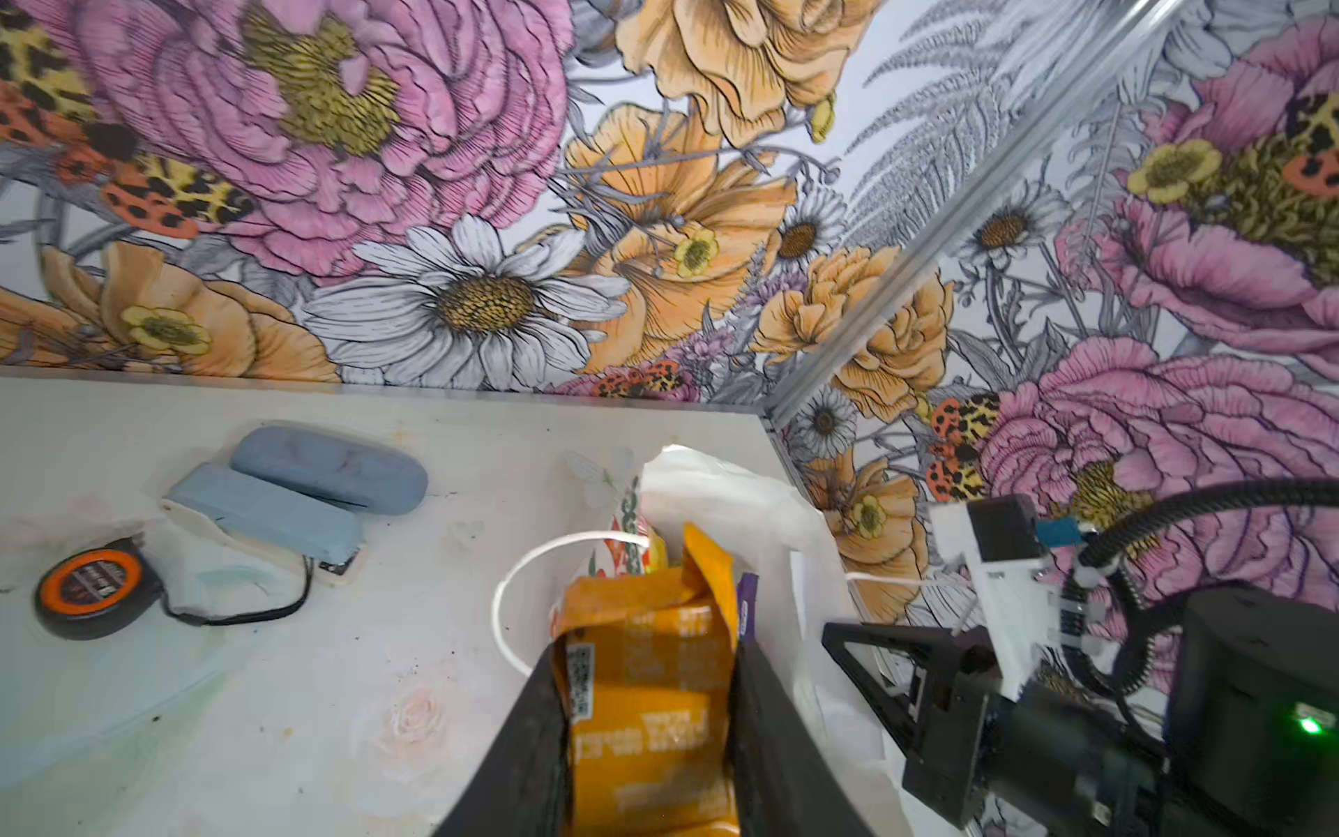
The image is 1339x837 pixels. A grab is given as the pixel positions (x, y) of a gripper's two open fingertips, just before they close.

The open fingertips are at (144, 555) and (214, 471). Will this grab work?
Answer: No

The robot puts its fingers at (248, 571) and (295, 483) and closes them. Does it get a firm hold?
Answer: Yes

